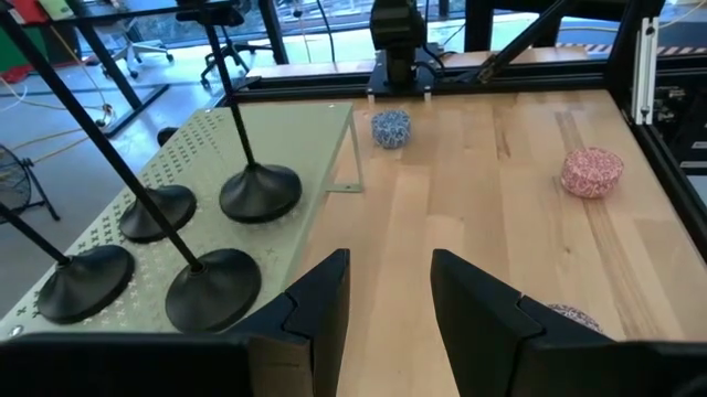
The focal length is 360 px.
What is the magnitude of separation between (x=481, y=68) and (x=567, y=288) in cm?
42.5

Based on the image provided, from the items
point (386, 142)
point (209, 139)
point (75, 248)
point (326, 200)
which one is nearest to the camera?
point (75, 248)

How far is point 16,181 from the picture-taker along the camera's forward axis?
2010mm

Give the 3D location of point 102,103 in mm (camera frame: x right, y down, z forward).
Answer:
(-2182, -849, 3030)

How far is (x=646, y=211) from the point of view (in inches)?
16.61

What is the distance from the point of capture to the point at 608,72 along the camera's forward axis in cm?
59.9

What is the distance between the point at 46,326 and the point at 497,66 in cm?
68.1

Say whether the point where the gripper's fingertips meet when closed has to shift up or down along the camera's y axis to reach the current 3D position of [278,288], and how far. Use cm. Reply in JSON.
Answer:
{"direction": "down", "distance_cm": 4.3}

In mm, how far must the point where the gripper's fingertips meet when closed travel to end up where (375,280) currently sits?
310

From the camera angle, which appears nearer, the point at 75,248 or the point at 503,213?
the point at 75,248

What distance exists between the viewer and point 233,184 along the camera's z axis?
0.986 feet

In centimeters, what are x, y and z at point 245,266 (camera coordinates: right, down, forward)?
(-8.1, 4.7, 26.2)

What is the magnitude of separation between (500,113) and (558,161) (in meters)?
0.147

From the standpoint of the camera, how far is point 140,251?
30.5 centimetres

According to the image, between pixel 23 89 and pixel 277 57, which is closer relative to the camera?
pixel 277 57

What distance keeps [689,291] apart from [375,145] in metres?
0.430

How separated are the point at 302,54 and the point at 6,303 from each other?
7.315ft

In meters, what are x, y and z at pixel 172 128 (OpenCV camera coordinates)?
(-0.341, -0.136, 0.658)

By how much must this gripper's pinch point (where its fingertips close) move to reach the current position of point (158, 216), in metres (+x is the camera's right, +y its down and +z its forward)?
(-0.124, -0.011, 0.094)

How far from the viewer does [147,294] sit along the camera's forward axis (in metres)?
0.270

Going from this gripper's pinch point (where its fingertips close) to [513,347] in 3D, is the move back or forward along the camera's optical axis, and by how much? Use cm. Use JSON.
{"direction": "back", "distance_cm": 4.9}

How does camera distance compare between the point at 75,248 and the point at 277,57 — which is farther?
the point at 277,57

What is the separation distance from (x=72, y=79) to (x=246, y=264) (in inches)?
175.09

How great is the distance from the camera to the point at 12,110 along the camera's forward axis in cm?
323.1

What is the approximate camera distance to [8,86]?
354.8cm

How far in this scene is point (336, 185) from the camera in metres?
0.538

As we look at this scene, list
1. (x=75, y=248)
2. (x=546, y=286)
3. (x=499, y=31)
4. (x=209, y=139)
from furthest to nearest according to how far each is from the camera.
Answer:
(x=499, y=31) → (x=209, y=139) → (x=546, y=286) → (x=75, y=248)
